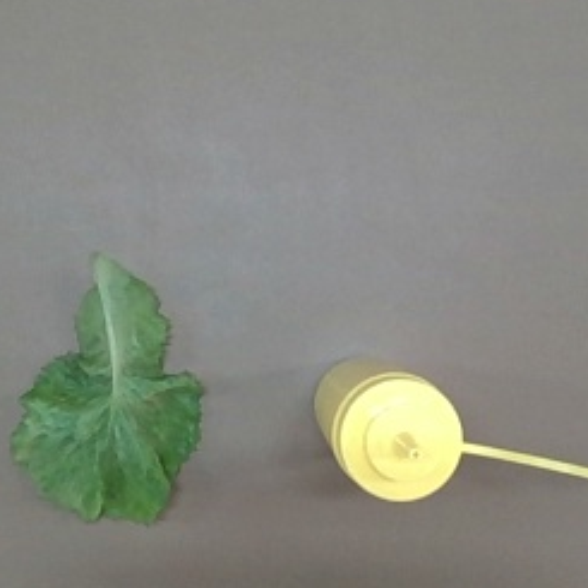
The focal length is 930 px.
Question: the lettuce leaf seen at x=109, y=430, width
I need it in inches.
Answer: about 4.5 in

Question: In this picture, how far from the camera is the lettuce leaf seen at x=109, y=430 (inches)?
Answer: about 23.6 in

